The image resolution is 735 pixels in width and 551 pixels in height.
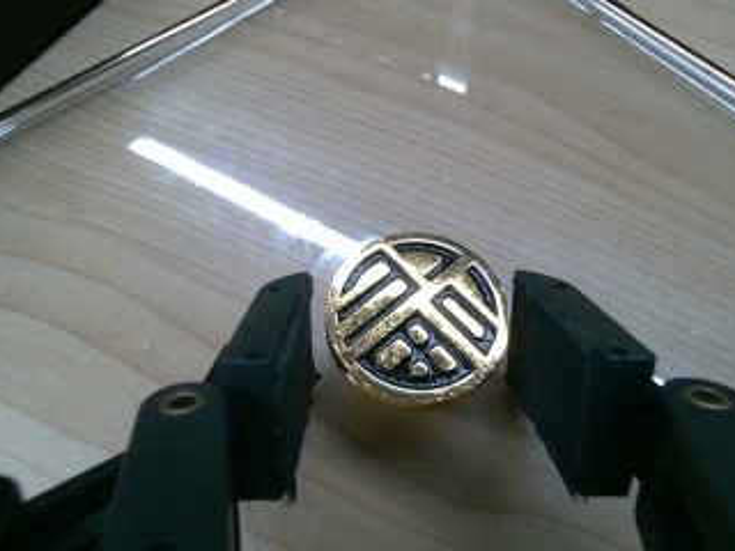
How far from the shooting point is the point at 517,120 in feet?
0.476

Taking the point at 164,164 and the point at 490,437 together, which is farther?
the point at 164,164

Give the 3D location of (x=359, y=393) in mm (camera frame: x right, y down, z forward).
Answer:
(-2, 26, 111)

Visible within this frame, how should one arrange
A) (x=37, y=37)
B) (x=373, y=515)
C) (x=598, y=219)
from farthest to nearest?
(x=37, y=37), (x=598, y=219), (x=373, y=515)

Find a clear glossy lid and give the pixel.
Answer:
[228, 104]

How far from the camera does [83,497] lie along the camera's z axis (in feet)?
0.197

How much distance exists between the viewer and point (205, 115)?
14.7cm

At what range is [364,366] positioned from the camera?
3.37 inches

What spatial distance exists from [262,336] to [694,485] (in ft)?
0.186

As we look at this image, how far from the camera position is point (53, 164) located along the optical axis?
140 millimetres

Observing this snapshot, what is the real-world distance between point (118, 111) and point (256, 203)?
0.056 metres

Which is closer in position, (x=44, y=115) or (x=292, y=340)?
(x=292, y=340)

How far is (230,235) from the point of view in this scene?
0.129 m

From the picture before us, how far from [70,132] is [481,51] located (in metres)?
0.127

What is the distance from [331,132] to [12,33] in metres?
0.102

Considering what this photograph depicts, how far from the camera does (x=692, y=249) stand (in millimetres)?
127

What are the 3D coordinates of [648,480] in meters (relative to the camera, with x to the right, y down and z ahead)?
(0.038, 0.028, 0.067)

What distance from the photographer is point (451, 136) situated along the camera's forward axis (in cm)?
14.3
